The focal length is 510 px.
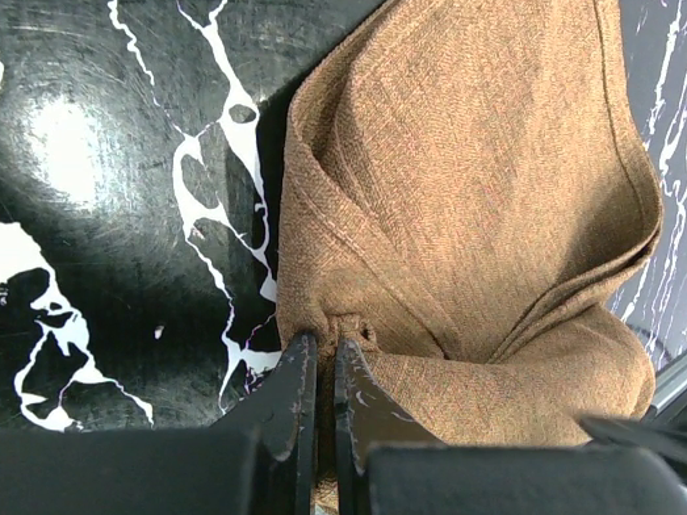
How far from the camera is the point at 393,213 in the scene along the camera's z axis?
6.43 inches

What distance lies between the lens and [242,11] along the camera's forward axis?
4.70 inches

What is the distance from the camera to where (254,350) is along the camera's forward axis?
0.14 meters

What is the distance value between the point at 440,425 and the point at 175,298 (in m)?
0.09

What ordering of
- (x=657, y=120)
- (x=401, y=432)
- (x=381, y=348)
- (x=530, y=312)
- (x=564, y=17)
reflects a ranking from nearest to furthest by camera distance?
(x=401, y=432) → (x=381, y=348) → (x=564, y=17) → (x=530, y=312) → (x=657, y=120)

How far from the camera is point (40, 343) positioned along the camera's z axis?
10.7 cm

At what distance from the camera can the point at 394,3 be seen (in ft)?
0.48

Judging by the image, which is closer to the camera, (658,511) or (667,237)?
(658,511)

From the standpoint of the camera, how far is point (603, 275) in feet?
0.84

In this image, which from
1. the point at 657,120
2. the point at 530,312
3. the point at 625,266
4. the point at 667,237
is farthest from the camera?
the point at 667,237

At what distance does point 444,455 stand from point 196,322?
10.1cm

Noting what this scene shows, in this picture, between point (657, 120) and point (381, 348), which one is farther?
point (657, 120)

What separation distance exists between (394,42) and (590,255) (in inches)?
6.70

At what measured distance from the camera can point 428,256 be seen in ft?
0.59

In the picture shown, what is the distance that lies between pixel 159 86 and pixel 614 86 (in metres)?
0.21

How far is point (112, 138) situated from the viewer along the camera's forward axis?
0.353ft

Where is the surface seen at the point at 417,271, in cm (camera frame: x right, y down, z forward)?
(2.5, 0.5, 17.7)

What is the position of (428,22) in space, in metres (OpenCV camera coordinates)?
(0.025, -0.069, 0.155)

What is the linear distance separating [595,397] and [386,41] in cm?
16.8

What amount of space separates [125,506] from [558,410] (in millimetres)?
194

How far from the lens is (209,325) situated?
0.438 feet

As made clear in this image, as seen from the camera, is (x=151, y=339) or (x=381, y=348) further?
(x=381, y=348)

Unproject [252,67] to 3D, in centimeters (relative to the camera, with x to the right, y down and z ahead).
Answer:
(-2.2, -4.5, 12.4)
